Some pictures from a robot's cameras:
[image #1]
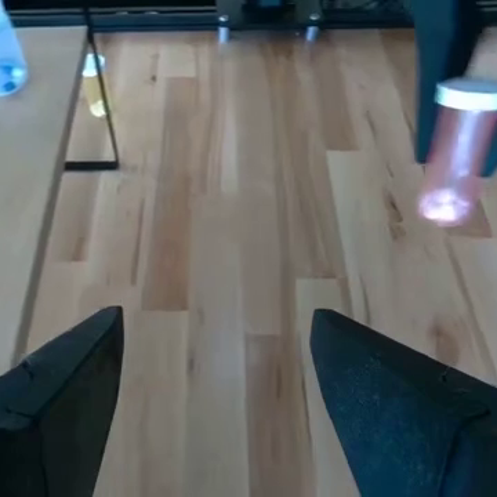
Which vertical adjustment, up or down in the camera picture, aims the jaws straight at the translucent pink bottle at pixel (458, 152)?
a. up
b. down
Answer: a
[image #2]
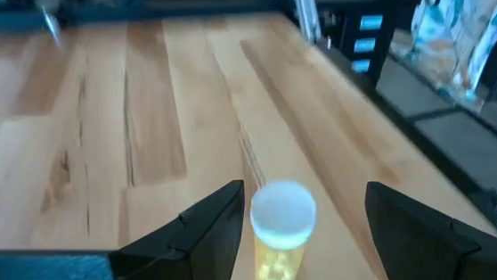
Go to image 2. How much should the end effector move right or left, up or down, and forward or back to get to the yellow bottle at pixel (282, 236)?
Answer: Left by 1.1 cm, down by 1.5 cm, back by 0.5 cm.
